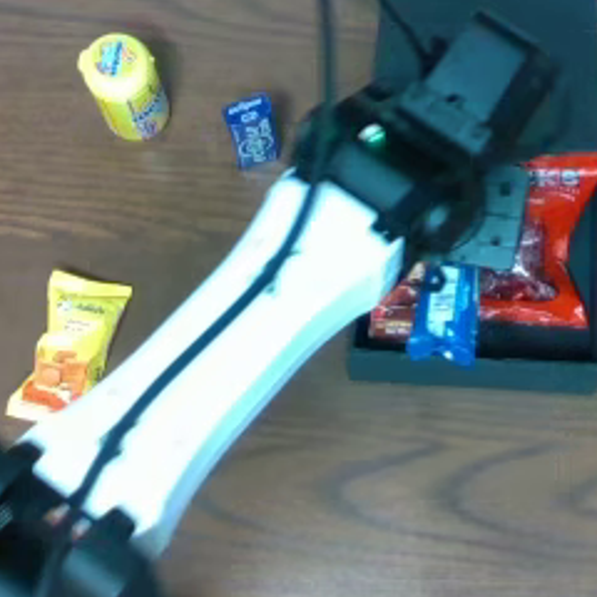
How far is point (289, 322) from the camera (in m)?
0.480
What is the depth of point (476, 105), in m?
0.565
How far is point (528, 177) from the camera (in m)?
0.684
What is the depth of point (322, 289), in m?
0.488
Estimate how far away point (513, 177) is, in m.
0.686
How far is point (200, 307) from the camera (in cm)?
47.8
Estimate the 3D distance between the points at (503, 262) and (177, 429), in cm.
29.3
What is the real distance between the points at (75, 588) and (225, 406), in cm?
9.2
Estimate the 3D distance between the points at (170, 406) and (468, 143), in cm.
20.8
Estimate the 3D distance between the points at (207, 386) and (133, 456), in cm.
4.1
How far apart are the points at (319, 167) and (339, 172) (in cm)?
0.9
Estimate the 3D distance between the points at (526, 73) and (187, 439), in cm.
26.0
